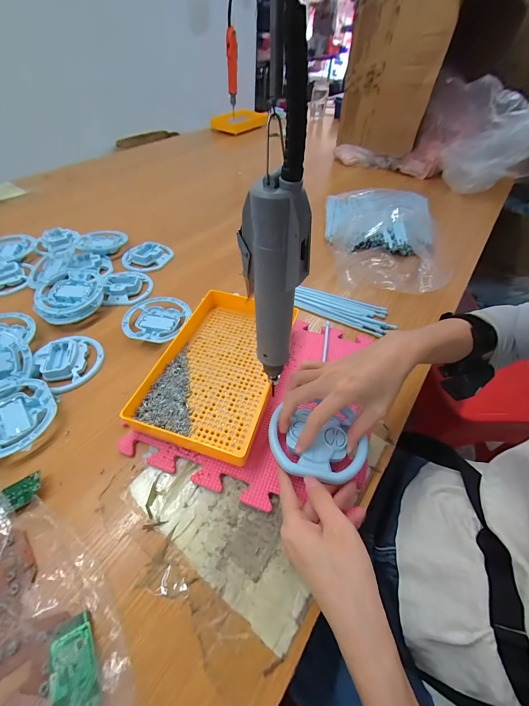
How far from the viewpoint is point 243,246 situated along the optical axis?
206 mm

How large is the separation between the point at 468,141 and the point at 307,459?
1070 millimetres

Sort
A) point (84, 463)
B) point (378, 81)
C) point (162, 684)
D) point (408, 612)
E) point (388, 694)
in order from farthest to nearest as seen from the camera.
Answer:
point (378, 81), point (84, 463), point (408, 612), point (162, 684), point (388, 694)

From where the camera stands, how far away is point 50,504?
0.266 meters

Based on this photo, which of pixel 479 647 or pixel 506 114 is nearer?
pixel 479 647

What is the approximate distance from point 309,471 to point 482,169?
102.7 centimetres

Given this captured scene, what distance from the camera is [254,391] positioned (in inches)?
13.81

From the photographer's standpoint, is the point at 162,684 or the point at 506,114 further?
the point at 506,114

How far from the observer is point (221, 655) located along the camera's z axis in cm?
20.8

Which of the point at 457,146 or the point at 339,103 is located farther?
the point at 339,103

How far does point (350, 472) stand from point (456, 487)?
0.462 feet

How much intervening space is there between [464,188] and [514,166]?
0.110 m

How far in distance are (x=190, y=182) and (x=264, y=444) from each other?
92.2 centimetres

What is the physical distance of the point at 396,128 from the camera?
985 millimetres

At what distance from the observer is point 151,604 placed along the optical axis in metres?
0.225

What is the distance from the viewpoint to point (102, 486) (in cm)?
28.4

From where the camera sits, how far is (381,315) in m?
0.490

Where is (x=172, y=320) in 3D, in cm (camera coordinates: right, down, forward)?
(-15.1, -5.0, 44.3)

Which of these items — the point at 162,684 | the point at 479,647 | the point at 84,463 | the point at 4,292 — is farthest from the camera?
the point at 4,292

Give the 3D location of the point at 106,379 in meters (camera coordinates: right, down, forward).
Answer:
(-0.226, 0.039, 0.380)

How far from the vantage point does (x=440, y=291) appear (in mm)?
515

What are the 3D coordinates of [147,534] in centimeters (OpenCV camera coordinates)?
(-11.5, 17.9, 25.6)

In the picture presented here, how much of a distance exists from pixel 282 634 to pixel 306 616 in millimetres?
24
